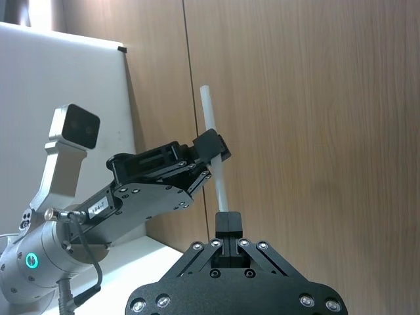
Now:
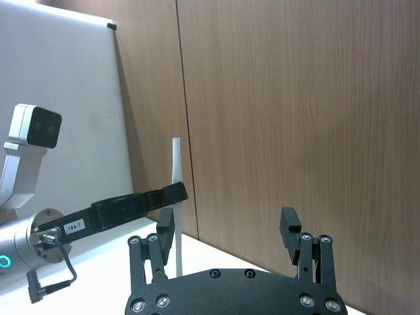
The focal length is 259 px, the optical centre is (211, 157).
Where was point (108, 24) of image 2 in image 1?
[119, 47]
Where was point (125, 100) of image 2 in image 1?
[135, 121]
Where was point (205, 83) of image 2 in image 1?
[215, 103]
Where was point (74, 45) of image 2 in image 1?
[85, 68]
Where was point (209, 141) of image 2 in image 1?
hidden
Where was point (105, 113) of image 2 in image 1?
[115, 134]
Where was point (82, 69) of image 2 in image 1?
[92, 91]
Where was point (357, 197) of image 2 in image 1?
[387, 224]
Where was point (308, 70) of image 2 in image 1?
[325, 88]
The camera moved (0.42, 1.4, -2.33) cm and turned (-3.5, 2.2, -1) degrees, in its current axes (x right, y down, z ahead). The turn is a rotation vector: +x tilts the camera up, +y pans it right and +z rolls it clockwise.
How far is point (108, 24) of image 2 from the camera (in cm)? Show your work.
Match in image 1: (119, 47)
Lens distortion: small
Corrected for the turn = (119, 47) rotated by (3.5, -2.2, 1) degrees = (107, 24)
Parallax in x = 107 - 108 = -1 px, too small to triangulate
Depth ~ 83.6 cm
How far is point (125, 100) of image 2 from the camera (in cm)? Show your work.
Match in image 1: (135, 121)
Lens distortion: small
Corrected for the turn = (135, 121) rotated by (3.5, -2.2, 1) degrees = (124, 103)
Parallax in y = 103 - 100 = 3 px, too small to triangulate
Depth ~ 88.8 cm
